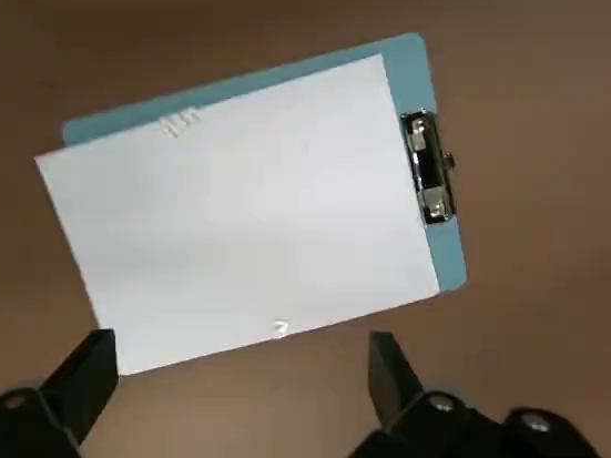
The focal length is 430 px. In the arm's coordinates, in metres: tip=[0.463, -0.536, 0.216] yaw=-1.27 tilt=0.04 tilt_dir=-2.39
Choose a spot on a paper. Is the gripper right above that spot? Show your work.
Paper: pixel (252, 219)
Going straight down, the gripper lands at: (258, 216)
Gap right in the image ≈ -0.005 m
Gap up in the image ≈ -0.003 m
Image right, in the arm's axes = (cos(yaw), sin(yaw)) = (cos(-1.27), sin(-1.27)) = (0.296, -0.955)
Image up, in the arm's axes = (-sin(yaw), cos(yaw)) = (0.955, 0.296)
Move = gap right × image right + gap up × image up = -0.005 × (0.296, -0.955) + (-0.003) × (0.955, 0.296) = (-0.004, 0.004) m
New position = tip + move = (0.463, -0.536) + (-0.004, 0.004) = (0.459, -0.532) m
Distance to move = √((-0.004)² + 0.004²) = 0.006 m
Lined up (within 0.02 m)? 0.006 < 0.02, so yes
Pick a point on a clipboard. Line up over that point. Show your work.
Clipboard: pixel (403, 52)
Going straight down, the gripper lands at: (258, 216)
Gap right in the image ≈ 0.119 m
Gap up in the image ≈ 0.134 m
Image right, in the arm's axes = (cos(yaw), sin(yaw)) = (cos(-1.27), sin(-1.27)) = (0.296, -0.955)
Image up, in the arm's axes = (-sin(yaw), cos(yaw)) = (0.955, 0.296)
Move = gap right × image right + gap up × image up = 0.119 × (0.296, -0.955) + 0.134 × (0.955, 0.296) = (0.163, -0.074) m
New position = tip + move = (0.463, -0.536) + (0.163, -0.074) = (0.626, -0.610) m
Distance to move = √(0.163² + (-0.074)²) = 0.179 m
Lined up already (within 0.02 m)? 0.179 ≥ 0.02, so no
